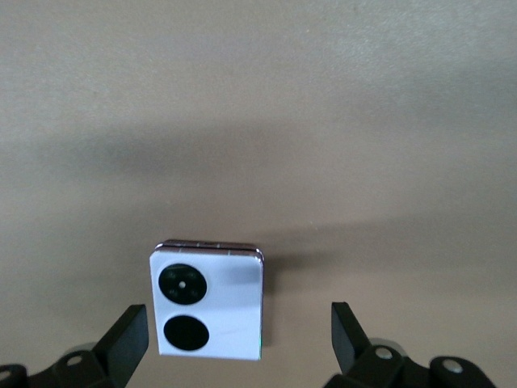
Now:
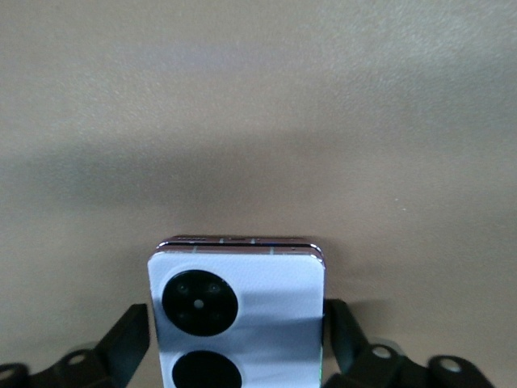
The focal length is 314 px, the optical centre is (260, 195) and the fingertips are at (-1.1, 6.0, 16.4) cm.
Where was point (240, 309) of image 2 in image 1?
[208, 288]
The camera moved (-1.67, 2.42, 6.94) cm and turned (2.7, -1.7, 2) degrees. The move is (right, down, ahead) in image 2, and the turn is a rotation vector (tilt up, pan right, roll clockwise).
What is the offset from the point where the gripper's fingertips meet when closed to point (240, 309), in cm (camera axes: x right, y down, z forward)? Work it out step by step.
Same point in image 1: (208, 288)
Lens distortion: small
With the camera's turn undone = (208, 288) rotated by (-2.7, 1.7, -2) degrees = (220, 306)
Parallax in x = 220 - 240 = -20 px
Pixels from centre = 220 - 260 = -40 px
Depth = (focal length * move right - pixels from centre * move ahead) / parallax = (314 * (-1.67) - (-40) * 6.94) / (-20) = (-524.38 - (-277.6)) / (-20) = -246.78 / (-20) = 12.3 cm
Right of the camera = (x - centre x) * depth / focal length = (240 - 260) * 12.3 / 314 = -0.8 cm
Down from the camera = (y - centre y) * depth / focal length = (309 - 195) * 12.3 / 314 = 4.5 cm
From the fingertips = (right, down, depth) - fingertips = (-0.8, 4.5, 12.3) - (-1.1, 6.0, 16.4) = (0.3, -1.5, -4.1) cm
Would the fingertips close on that exact spot? no
